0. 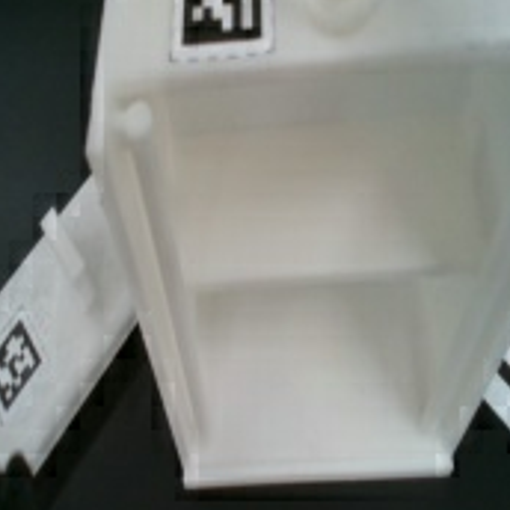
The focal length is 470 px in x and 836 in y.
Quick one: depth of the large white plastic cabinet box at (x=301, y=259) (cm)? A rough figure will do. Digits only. 16
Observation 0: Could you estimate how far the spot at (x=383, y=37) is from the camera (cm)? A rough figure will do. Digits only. 11
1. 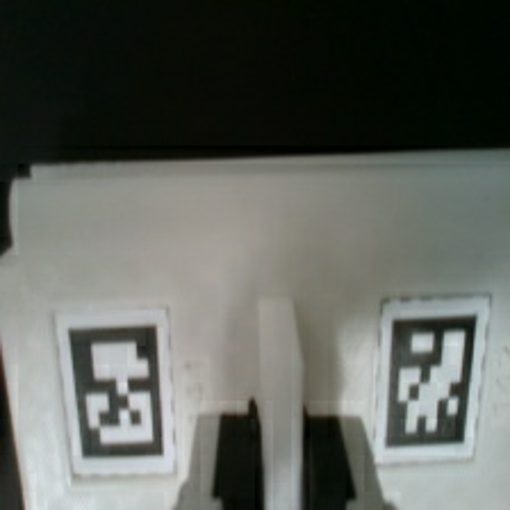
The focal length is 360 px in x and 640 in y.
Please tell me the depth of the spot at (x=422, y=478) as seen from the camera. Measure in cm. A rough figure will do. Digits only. 11
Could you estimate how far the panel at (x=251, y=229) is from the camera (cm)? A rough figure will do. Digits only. 10
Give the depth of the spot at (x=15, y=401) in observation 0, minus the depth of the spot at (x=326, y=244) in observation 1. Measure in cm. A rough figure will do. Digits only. 12
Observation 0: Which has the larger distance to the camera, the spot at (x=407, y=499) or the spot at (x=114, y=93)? spot at (x=407, y=499)
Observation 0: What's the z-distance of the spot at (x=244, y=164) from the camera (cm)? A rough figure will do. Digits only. 18
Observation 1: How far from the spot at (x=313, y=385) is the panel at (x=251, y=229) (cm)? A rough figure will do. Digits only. 3
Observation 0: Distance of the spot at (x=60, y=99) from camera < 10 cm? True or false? false
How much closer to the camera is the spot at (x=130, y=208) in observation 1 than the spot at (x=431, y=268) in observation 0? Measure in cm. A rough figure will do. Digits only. 6
